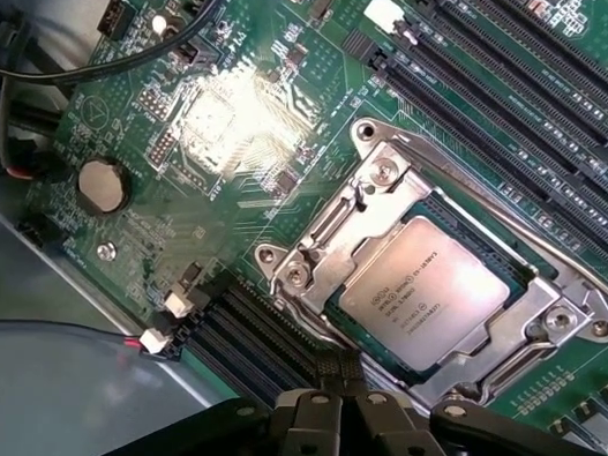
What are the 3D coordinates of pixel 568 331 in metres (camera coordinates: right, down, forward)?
(0.079, 0.031, 0.135)

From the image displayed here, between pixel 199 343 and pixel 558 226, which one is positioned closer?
pixel 558 226

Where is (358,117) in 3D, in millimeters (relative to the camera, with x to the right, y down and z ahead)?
(17, -35, 142)

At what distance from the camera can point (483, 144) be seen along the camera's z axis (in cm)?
13.2

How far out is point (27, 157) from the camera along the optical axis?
15.9 cm

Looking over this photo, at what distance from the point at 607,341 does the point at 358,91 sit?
0.351ft

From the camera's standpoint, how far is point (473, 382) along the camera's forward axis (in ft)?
0.485

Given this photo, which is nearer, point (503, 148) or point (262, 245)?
point (503, 148)

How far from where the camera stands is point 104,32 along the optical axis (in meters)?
0.152

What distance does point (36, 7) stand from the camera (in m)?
0.179

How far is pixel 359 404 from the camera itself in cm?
10.7

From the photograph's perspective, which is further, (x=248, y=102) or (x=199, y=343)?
(x=199, y=343)

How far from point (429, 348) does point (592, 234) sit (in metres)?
0.059

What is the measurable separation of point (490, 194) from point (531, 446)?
73 mm

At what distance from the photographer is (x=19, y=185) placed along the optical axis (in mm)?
189

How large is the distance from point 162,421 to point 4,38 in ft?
0.542

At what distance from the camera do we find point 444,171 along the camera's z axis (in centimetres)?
12.7
